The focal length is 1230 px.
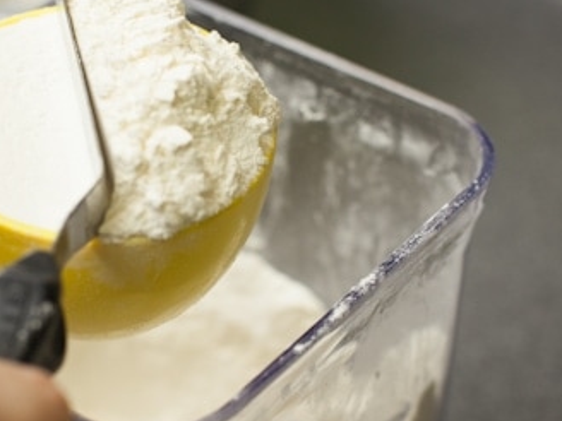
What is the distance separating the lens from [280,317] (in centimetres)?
58

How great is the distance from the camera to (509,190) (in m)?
0.80

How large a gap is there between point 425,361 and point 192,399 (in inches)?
4.2

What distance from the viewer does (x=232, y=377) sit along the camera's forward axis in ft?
1.82

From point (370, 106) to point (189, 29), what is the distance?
14cm

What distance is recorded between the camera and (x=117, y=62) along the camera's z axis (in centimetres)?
40

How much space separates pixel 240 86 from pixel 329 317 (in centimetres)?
8

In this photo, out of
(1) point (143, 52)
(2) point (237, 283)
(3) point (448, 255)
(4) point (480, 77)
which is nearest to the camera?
(1) point (143, 52)

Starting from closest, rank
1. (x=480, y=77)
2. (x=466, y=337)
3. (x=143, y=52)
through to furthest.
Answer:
(x=143, y=52), (x=466, y=337), (x=480, y=77)

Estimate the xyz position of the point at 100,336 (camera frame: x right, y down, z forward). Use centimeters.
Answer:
(-6, 4, 43)

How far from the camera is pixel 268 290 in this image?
0.60m

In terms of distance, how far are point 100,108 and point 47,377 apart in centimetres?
13

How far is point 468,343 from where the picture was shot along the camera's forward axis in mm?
701

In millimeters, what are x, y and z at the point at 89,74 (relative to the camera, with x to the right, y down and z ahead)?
(-63, -45, 402)

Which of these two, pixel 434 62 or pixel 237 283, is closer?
pixel 237 283

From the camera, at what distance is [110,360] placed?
1.84 feet

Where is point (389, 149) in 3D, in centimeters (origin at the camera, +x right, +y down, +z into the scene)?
(5, -3, 55)

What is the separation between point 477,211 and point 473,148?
32 mm

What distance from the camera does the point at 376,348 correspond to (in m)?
0.47

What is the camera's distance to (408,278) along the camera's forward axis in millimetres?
463

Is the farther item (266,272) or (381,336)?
(266,272)

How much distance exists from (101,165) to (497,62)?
0.57m

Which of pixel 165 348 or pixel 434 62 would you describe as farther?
pixel 434 62
